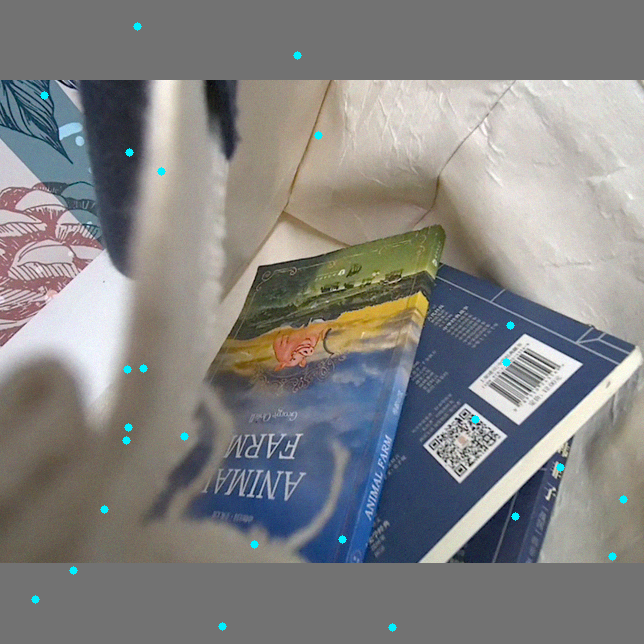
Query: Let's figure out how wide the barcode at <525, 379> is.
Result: 3.4cm
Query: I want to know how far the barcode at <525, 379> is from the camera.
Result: 19.8cm
